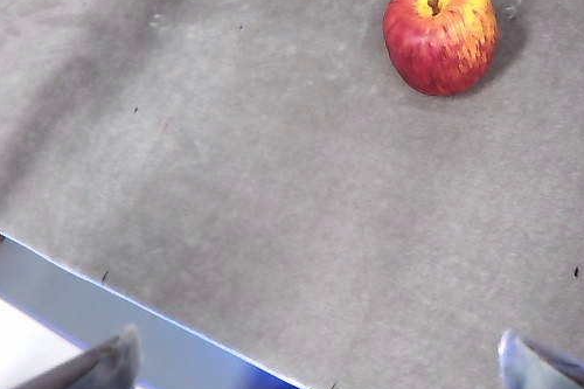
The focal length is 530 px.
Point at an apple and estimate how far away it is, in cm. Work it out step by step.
Location: (438, 20)
Opposite edges: (387, 46), (496, 19)
Size in pixels = √((496 − 387)² + (46 − 19)²) = 112 px
True size ≈ 6.9 cm
Depth = focal length × true size / size in pixels = 530 × 6.9 / 112 = 32.7 cm
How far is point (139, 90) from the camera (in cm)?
49.0
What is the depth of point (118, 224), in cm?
44.2
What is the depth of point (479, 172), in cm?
34.9
